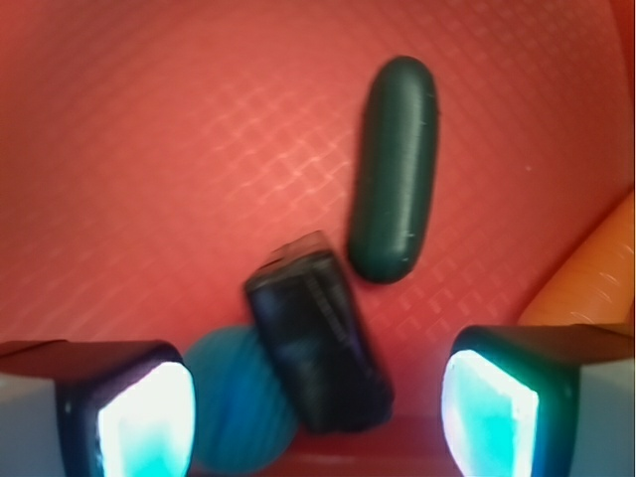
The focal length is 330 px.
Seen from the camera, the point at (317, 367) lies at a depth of 0.079 meters.
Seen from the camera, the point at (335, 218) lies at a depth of 0.122 meters.
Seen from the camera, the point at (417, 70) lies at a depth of 0.107 meters.
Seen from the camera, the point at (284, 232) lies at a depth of 0.121 meters.
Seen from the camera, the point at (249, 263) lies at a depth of 0.120 meters.
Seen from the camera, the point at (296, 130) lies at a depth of 0.122 meters.
